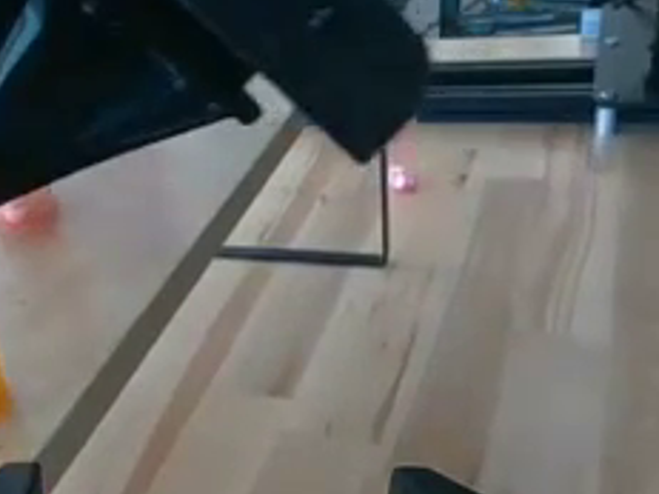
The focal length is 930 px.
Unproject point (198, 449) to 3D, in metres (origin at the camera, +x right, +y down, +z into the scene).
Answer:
(-0.061, 0.093, 0.418)

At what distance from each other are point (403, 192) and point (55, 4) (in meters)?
0.431

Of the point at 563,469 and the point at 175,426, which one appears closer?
the point at 563,469

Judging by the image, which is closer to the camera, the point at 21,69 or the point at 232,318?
the point at 21,69

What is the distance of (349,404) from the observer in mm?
440

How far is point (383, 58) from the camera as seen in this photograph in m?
0.196

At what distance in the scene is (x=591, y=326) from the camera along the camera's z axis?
0.483 m

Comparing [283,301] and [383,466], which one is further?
[283,301]

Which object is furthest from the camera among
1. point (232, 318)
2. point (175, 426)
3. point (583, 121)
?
point (583, 121)

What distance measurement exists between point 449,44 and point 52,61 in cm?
65.3

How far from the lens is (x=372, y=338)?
48.6cm

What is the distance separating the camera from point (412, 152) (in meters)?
0.677

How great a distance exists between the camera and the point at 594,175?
0.626m

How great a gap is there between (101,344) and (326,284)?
1.005 ft

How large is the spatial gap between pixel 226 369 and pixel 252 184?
17.2cm

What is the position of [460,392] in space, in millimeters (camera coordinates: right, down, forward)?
(59, 68, 444)

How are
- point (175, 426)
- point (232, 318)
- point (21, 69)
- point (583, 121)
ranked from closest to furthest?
1. point (21, 69)
2. point (175, 426)
3. point (232, 318)
4. point (583, 121)

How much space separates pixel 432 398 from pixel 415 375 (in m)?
0.019

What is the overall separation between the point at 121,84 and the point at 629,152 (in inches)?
18.99

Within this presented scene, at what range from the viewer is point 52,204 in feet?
1.014

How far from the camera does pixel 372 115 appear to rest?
204 mm

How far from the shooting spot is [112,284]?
10.23 inches

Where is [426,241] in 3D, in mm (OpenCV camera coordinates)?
(54, -2, 569)
